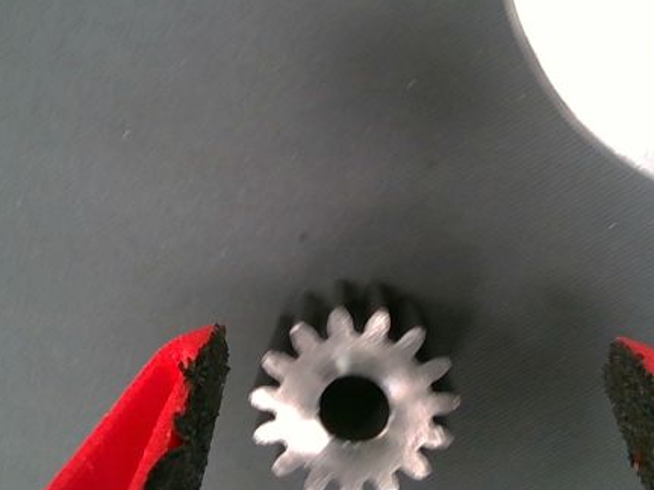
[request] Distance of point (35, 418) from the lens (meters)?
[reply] 0.146 m
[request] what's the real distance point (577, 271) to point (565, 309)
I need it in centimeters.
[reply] 1.0 cm
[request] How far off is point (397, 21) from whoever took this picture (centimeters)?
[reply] 12.8 cm
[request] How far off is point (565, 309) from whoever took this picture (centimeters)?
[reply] 13.8 cm
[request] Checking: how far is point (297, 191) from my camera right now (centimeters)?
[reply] 13.5 cm
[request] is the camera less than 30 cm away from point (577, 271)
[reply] yes
